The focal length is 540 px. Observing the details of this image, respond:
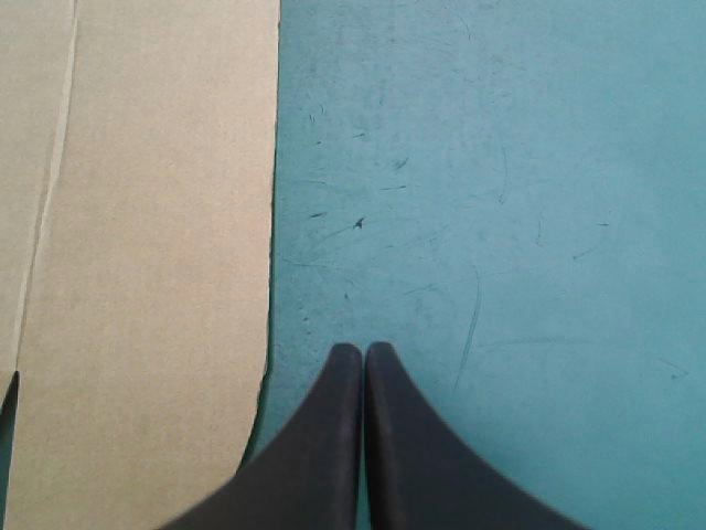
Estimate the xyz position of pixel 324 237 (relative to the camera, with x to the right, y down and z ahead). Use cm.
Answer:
(-1.2, -0.1, 23.4)

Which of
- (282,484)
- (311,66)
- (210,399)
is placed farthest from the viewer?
(311,66)

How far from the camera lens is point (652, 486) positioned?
0.659 feet

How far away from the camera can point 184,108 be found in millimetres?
254

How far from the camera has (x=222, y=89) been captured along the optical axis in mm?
256

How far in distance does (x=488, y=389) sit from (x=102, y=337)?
158 millimetres

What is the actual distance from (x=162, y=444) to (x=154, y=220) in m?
0.09

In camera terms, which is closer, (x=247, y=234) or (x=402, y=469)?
(x=402, y=469)

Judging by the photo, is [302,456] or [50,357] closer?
[302,456]

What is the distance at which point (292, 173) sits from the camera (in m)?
0.24

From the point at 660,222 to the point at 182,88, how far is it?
0.22m

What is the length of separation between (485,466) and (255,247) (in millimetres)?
173

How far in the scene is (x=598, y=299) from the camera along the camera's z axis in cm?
22.0

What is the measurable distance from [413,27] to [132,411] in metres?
0.21

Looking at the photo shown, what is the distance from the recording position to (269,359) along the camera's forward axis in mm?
223

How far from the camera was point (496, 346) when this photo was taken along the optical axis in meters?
0.22

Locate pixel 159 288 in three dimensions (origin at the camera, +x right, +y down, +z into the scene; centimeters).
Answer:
(-8.1, 2.1, 23.2)

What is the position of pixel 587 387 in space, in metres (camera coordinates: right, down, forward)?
(0.091, 0.057, 0.212)

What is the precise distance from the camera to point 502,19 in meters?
0.26

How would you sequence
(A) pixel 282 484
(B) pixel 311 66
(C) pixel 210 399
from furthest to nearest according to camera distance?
(B) pixel 311 66, (C) pixel 210 399, (A) pixel 282 484

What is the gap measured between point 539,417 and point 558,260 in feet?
0.21

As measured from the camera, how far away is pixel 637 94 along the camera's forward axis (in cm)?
24.3

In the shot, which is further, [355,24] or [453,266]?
[355,24]
